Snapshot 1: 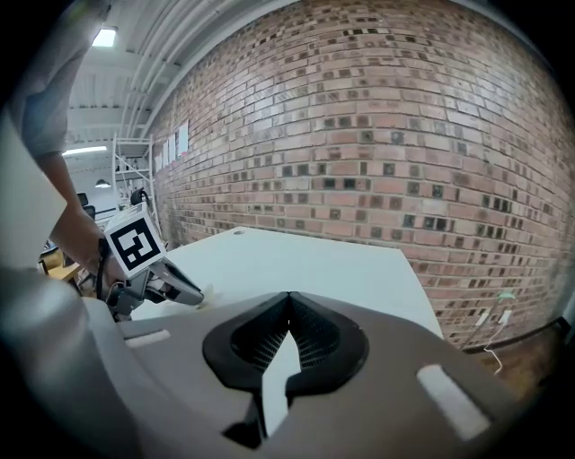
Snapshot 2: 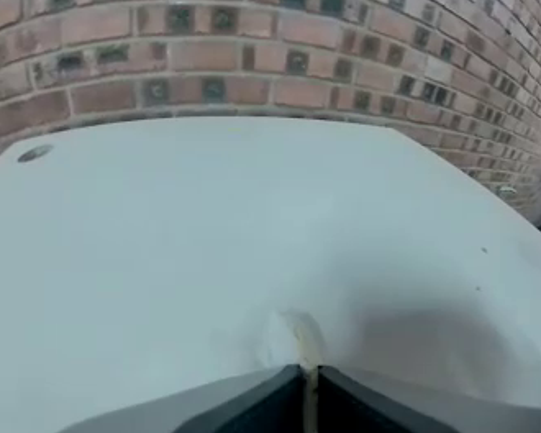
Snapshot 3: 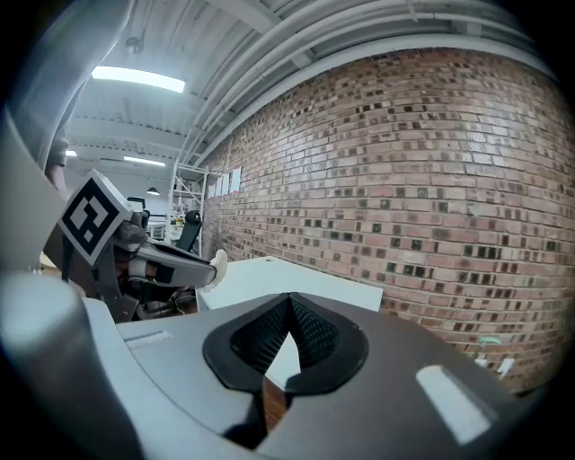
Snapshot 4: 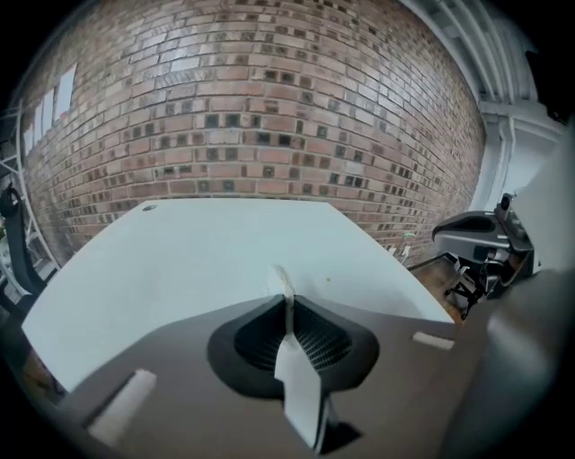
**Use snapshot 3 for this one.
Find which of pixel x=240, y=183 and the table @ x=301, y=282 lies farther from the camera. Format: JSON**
{"answer": "pixel x=240, y=183"}

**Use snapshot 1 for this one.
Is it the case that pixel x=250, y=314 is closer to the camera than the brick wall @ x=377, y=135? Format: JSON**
{"answer": true}

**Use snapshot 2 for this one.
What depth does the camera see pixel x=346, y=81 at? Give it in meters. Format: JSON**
{"answer_m": 0.482}

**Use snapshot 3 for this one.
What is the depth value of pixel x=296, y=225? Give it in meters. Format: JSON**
{"answer_m": 0.921}

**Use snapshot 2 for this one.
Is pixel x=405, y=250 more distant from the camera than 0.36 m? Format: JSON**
{"answer": false}

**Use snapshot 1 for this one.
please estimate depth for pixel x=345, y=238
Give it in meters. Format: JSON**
{"answer_m": 0.532}

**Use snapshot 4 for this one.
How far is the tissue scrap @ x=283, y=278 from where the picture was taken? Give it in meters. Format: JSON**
{"answer_m": 0.125}

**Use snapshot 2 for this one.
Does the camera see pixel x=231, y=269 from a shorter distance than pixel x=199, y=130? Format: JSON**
{"answer": true}

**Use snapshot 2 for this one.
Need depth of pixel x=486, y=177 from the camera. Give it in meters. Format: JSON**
{"answer_m": 0.837}

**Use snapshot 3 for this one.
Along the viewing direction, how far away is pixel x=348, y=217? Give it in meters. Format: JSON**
{"answer_m": 0.693}

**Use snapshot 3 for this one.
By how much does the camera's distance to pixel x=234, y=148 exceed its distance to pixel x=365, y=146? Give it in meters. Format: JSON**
{"answer_m": 1.027}

